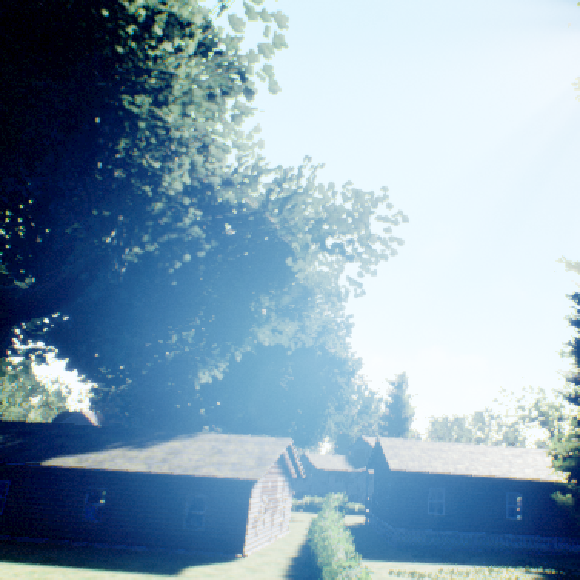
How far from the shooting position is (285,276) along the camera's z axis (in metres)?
21.3

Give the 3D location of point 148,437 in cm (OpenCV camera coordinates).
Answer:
(-780, 852, 2934)

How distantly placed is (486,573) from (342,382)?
2432cm

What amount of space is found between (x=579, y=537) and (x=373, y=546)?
43.3 ft

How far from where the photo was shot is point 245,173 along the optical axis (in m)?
21.3

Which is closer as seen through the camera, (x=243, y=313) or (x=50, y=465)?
(x=243, y=313)

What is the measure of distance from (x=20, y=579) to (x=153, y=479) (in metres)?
7.58

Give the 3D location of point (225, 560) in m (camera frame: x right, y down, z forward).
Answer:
(-2.77, 12.23, 22.22)

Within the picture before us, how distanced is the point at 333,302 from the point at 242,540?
1204 centimetres

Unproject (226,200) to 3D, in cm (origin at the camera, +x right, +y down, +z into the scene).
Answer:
(-248, -373, 2201)

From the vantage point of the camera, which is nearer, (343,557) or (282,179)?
(343,557)

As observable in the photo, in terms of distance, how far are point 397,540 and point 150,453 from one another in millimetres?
17057

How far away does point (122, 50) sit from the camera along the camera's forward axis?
50.2 feet

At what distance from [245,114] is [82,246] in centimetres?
938

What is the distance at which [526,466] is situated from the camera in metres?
29.9

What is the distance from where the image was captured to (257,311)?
23397 millimetres

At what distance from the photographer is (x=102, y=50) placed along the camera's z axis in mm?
15530

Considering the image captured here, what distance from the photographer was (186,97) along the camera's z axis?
17.7m

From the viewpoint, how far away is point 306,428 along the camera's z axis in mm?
52441

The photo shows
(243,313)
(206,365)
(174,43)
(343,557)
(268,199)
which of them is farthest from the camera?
(206,365)

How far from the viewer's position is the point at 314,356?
45861 mm

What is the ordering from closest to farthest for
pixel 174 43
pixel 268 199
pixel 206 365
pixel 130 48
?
pixel 174 43 < pixel 130 48 < pixel 268 199 < pixel 206 365
